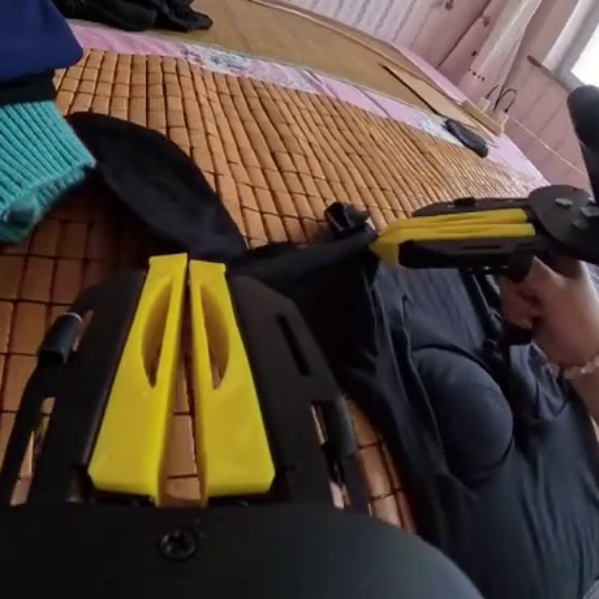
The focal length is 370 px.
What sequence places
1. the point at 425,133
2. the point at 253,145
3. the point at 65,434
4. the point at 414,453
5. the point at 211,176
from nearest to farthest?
the point at 65,434
the point at 414,453
the point at 211,176
the point at 253,145
the point at 425,133

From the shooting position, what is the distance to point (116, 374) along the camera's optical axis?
2.91 inches

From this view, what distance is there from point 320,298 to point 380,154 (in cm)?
43.7

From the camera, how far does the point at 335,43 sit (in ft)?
3.772

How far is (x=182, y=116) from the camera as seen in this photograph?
43.2 cm

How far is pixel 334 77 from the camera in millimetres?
853

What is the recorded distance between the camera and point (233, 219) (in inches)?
14.40

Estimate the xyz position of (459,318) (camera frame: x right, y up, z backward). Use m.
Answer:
(0.206, -0.027, -0.462)

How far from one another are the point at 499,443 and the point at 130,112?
1.910 feet

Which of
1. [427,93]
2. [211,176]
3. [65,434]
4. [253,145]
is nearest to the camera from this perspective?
[65,434]

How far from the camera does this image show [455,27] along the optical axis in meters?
1.827

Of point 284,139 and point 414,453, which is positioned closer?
point 414,453

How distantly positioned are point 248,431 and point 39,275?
0.252m

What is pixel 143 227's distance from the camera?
29.9 cm

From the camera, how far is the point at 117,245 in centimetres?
28.4

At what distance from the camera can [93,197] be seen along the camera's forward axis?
29.7cm

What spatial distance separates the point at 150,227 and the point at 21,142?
0.131m

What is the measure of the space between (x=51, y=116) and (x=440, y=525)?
474 millimetres

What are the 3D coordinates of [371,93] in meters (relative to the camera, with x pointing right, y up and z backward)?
(0.224, 0.545, -0.908)

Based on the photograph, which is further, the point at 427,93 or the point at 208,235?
the point at 427,93

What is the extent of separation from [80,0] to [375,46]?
138.4 centimetres

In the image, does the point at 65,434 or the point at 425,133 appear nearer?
the point at 65,434

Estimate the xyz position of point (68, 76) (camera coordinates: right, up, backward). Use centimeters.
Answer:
(-32.0, 32.6, -39.0)
